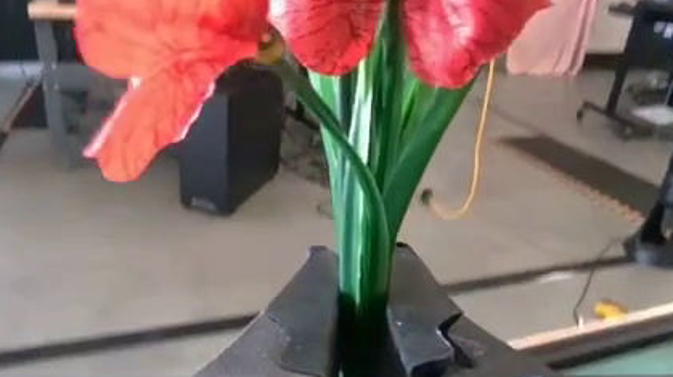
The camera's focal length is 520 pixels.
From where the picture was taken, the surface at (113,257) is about 1946 millimetres away.
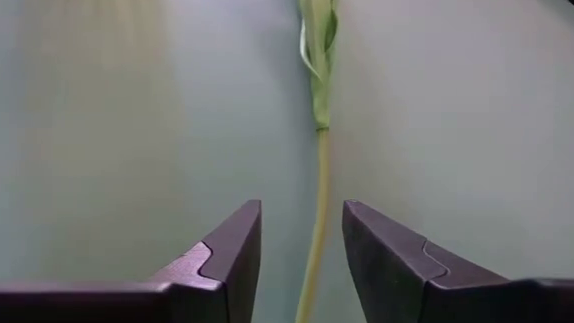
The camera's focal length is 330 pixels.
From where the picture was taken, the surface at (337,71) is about 159 millimetres away.
